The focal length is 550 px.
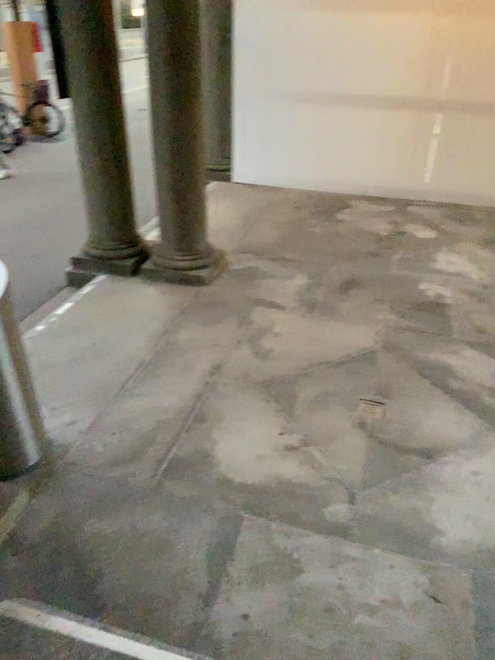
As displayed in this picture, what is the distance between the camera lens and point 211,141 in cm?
429

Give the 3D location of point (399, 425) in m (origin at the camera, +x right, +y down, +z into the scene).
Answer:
(0.88, 0.59, 3.13)

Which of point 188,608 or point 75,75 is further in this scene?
point 75,75

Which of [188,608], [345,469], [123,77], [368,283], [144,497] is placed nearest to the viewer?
[188,608]

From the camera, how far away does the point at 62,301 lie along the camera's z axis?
4410 mm

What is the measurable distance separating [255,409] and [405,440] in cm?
86

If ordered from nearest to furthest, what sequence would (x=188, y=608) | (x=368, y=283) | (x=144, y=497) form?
(x=188, y=608) < (x=144, y=497) < (x=368, y=283)

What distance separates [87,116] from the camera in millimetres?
4367

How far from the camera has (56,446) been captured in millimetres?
2916

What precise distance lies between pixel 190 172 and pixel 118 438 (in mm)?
2275

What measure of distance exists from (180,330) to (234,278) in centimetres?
92

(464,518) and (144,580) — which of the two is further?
(464,518)

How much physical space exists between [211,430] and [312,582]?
1046 millimetres

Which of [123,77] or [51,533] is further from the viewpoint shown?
[123,77]

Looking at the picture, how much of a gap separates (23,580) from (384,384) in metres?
2.26

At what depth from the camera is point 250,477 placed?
2773mm

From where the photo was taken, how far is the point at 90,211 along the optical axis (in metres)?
4.68

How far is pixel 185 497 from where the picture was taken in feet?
8.69

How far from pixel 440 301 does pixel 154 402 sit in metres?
2.49

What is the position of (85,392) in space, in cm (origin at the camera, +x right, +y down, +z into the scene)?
(-99, 42, 334)

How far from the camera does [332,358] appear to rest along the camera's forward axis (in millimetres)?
3703

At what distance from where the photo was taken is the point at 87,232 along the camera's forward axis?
15.6ft

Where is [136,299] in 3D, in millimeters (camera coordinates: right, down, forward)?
(-879, -190, 4375)
